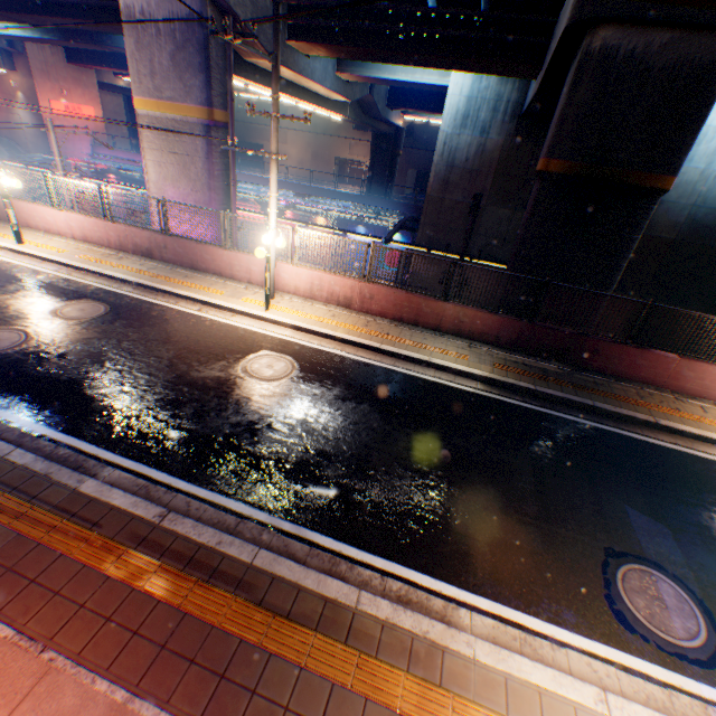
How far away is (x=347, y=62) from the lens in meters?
18.2

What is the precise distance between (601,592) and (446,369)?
18.2ft

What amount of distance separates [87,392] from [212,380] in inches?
89.2

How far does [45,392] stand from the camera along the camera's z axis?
22.6 feet

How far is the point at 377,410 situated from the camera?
7.82 meters

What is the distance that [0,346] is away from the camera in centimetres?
793

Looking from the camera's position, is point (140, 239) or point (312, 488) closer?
point (312, 488)

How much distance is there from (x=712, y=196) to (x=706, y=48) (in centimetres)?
1164

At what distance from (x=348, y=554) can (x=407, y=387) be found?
4.49 metres

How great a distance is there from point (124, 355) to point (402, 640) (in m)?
7.97

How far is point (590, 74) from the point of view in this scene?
28.9 feet

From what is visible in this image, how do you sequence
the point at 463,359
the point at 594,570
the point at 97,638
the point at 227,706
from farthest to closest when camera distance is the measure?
the point at 463,359
the point at 594,570
the point at 97,638
the point at 227,706

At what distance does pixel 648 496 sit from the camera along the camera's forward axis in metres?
6.70

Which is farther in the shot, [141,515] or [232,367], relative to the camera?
[232,367]

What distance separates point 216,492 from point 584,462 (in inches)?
275

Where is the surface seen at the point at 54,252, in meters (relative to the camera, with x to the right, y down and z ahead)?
(-10.81, -3.76, 12.74)

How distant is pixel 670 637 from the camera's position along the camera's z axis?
459 cm

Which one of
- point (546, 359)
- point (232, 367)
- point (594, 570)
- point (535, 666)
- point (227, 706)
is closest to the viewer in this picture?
point (227, 706)

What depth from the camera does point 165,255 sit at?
13133 millimetres

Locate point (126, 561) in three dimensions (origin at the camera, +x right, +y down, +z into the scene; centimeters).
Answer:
(-276, 243, 428)

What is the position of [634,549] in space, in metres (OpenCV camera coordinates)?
(4.37, 3.03, 5.64)

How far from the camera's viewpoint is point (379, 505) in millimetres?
5707

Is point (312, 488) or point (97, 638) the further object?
point (312, 488)
